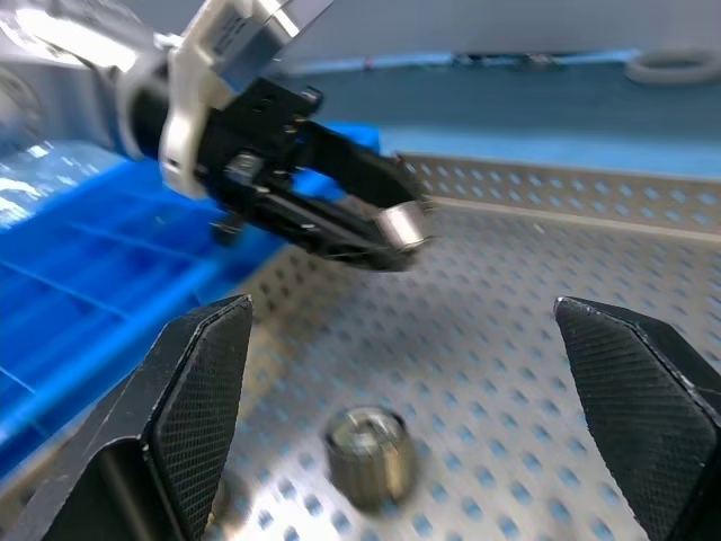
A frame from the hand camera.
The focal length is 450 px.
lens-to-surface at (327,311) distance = 28.6 cm
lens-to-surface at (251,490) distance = 19.8 cm
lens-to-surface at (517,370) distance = 22.8 cm
